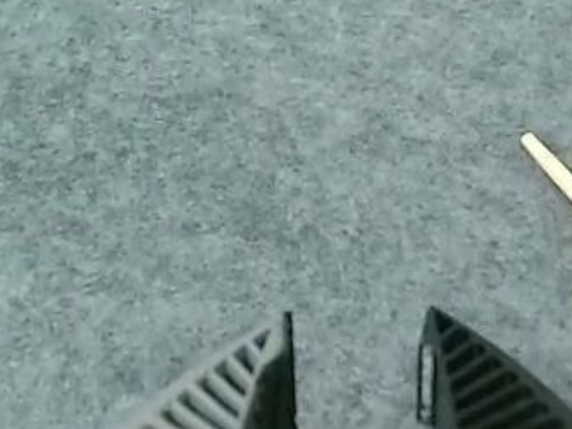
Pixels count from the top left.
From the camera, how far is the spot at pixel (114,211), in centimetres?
Close to 20.3 centimetres.
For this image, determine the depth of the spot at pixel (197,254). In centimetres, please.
Around 19.6 centimetres.
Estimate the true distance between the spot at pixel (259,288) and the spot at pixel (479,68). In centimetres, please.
Around 8.8 centimetres, point to point.
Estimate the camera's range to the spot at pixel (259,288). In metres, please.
I'd say 0.192 metres.
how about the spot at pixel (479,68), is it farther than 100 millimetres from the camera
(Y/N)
Y
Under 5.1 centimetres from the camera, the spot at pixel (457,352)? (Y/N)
N
